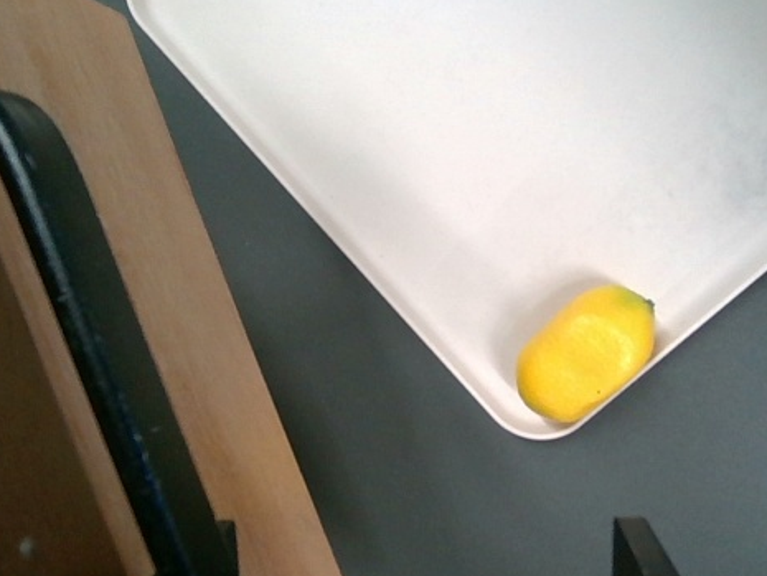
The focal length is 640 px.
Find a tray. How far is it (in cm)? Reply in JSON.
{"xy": [520, 111], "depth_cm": 35.1}
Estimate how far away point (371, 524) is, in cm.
40.3
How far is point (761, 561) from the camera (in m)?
0.36
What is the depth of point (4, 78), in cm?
15.8
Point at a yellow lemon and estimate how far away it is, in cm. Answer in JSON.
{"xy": [596, 344], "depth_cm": 31.5}
